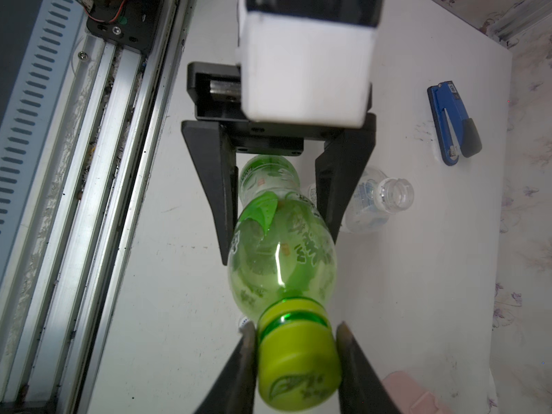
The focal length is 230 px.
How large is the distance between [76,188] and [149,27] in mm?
219

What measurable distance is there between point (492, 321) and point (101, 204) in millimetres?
752

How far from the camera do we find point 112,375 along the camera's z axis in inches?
11.96

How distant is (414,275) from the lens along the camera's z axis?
42.4cm

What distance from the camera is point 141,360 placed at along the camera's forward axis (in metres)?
0.311

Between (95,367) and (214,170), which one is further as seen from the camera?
(95,367)

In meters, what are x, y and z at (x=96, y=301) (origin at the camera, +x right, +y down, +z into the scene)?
(-0.220, 0.108, 0.305)

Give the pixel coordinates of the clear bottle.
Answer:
[372, 200]

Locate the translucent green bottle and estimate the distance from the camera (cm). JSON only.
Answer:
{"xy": [282, 250], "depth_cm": 10.0}

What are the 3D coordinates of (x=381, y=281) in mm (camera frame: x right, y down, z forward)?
(191, 124, 405)

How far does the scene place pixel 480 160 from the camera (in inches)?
19.20

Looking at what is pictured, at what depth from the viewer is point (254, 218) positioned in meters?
0.114

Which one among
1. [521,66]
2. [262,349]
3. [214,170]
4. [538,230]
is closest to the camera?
[262,349]

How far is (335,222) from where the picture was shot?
0.148 metres

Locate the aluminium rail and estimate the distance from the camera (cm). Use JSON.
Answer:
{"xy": [77, 200], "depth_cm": 31.1}

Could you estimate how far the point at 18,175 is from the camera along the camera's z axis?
293 millimetres

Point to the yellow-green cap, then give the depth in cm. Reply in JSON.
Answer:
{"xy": [298, 362], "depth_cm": 7.1}

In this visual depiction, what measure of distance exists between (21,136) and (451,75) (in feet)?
2.404

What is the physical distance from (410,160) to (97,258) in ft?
1.725

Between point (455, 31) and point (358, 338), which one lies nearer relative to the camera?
point (358, 338)

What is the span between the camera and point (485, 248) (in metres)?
0.477
